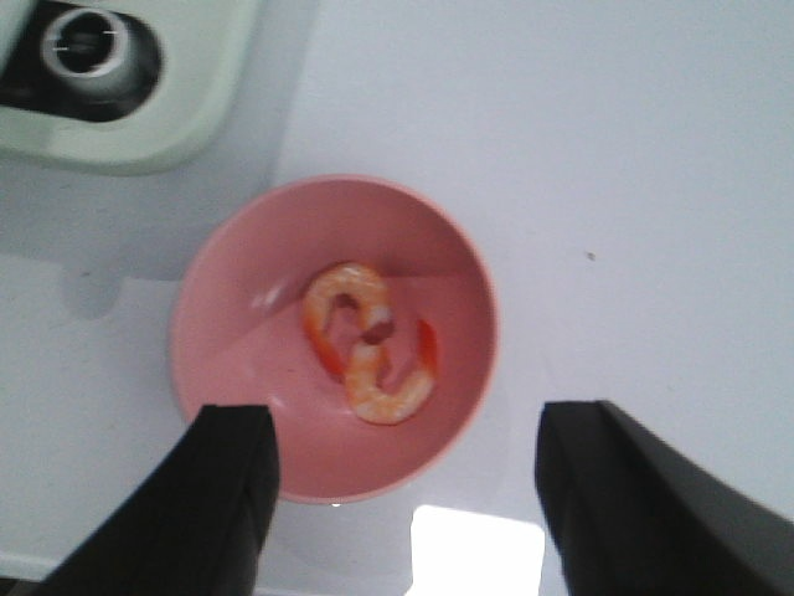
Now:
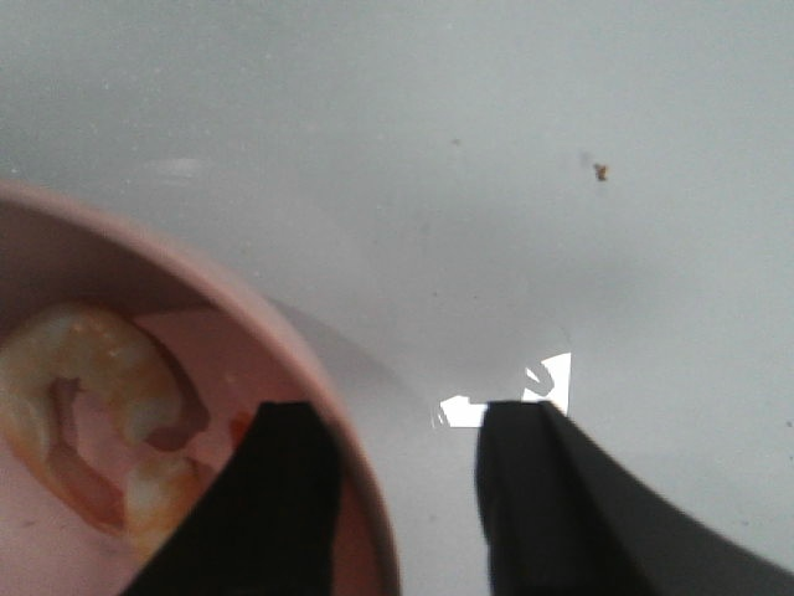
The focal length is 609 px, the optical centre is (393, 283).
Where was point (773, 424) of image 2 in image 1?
[662, 395]
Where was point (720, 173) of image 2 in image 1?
[639, 271]
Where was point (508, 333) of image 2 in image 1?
[539, 324]
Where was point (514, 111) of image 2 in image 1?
[553, 228]
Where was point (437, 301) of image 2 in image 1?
[509, 301]
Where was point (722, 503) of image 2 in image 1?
hidden
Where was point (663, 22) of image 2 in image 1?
[618, 207]
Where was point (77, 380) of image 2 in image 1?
[351, 295]
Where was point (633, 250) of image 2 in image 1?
[600, 297]
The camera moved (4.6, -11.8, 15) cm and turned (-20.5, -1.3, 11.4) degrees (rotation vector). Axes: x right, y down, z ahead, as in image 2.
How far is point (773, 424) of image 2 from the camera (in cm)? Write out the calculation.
In image 1: (662, 395)
Lens distortion: small
Without the rotation = (662, 395) rotated by (20.5, 1.3, -11.4) degrees = (678, 117)
Shift in y = 117 - 424 = -307 px
Pixels from centre = 117 - 283 = -166 px
Depth = (focal length * move down - pixels from centre * move ahead) / shift = (609 * (-11.8) - (-166) * 15) / (-307) = (-7186.2 - (-2490)) / (-307) = -4696.2 / (-307) = 15.3 cm
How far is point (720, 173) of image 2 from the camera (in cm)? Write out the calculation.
In image 1: (639, 271)
Lens distortion: small
Without the rotation = (639, 271) rotated by (20.5, 1.3, -11.4) degrees = (648, -16)
Shift in y = -16 - 173 = -189 px
Pixels from centre = -16 - 283 = -299 px
Depth = (focal length * move down - pixels from centre * move ahead) / shift = (609 * (-11.8) - (-299) * 15) / (-189) = (-7186.2 - (-4485)) / (-189) = -2701.2 / (-189) = 14.3 cm
